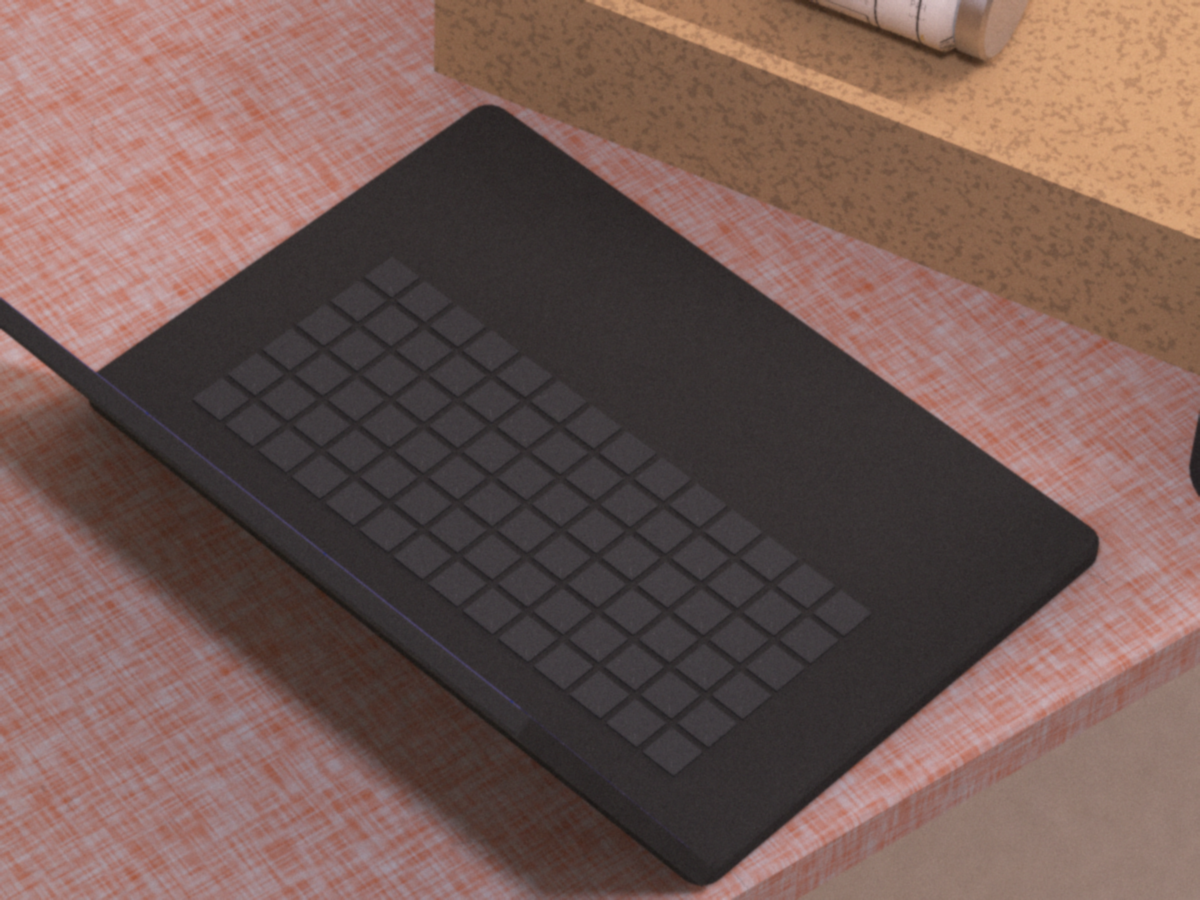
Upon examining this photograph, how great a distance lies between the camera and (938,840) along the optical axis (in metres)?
2.526

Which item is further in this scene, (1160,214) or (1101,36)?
(1101,36)

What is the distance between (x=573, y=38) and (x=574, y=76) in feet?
0.071

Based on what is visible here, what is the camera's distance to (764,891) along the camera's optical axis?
1728mm

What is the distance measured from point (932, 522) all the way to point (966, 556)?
0.021 metres

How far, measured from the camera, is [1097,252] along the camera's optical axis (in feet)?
6.138

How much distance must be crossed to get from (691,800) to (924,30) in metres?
0.409

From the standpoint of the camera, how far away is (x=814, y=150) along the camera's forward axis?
1.911 meters

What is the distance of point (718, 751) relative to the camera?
1.742m

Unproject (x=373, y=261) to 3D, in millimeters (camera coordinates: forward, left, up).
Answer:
(1902, 93, 77)

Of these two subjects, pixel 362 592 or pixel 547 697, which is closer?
pixel 362 592

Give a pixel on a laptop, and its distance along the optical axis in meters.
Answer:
(592, 485), 1.825 meters

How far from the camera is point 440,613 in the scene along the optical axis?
5.845 ft

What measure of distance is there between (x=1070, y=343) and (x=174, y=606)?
15.19 inches

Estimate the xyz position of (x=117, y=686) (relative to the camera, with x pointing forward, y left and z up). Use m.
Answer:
(1.769, 0.183, -0.090)

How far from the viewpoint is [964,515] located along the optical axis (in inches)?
71.75

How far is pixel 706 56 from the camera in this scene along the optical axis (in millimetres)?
1903

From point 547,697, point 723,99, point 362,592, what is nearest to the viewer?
point 362,592
